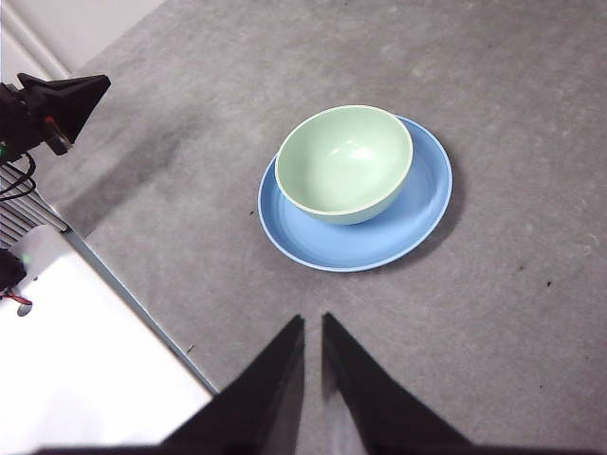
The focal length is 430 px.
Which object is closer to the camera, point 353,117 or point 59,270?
point 353,117

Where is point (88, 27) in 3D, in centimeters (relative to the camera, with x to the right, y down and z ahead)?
(-68.4, -61.2, 132.1)

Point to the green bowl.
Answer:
(346, 161)

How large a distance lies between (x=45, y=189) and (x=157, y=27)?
34.3 centimetres

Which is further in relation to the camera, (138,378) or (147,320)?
(147,320)

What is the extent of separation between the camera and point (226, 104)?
592 mm

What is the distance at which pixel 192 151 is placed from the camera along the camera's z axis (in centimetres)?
56.1

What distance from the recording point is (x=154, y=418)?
390mm

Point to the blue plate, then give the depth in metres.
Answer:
(417,213), 0.423 metres

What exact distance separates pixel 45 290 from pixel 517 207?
519 mm

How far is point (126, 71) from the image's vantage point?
2.277ft

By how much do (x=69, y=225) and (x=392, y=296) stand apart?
0.416 meters

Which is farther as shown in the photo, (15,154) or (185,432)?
(15,154)

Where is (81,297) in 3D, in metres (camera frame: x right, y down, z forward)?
(-0.257, 0.080, 0.481)

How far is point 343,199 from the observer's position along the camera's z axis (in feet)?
1.480

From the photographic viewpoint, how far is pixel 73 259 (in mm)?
514

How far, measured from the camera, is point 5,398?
43.8 cm

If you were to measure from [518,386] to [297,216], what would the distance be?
0.833ft

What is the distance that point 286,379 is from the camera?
0.087 metres
